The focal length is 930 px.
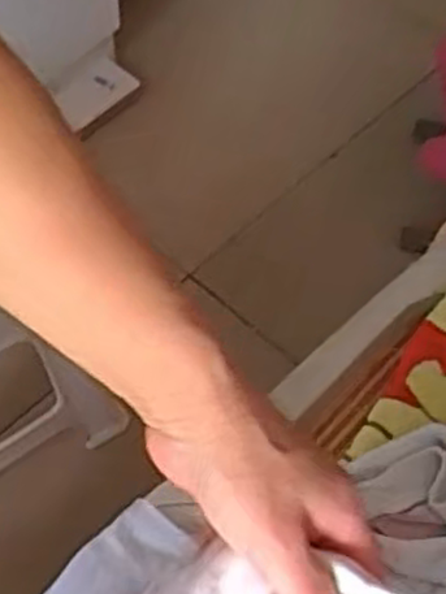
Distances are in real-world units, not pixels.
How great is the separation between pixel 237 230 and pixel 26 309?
1.057 m

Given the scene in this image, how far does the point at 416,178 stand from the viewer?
50.75 inches

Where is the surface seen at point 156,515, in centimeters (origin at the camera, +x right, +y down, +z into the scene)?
(-4.0, 13.1, 54.5)

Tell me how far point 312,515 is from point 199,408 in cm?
6.2

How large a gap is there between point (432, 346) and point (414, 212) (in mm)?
705

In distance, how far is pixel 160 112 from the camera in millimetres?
1492

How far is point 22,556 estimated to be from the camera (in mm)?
1115

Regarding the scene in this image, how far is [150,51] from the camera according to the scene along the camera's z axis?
4.743 feet

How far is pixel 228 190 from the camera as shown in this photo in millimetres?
1418

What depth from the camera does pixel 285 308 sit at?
4.386ft

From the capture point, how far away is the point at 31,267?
0.319 m

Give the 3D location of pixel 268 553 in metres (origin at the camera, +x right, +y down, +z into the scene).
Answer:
(0.017, 0.096, 0.340)

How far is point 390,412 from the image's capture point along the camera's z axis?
1.919 ft

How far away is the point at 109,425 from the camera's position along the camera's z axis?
1087 millimetres

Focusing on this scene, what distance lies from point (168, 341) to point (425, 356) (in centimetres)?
31.9

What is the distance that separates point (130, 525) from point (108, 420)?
1.784ft

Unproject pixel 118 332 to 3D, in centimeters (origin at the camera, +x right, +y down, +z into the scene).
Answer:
(-3.7, 1.3, 32.8)
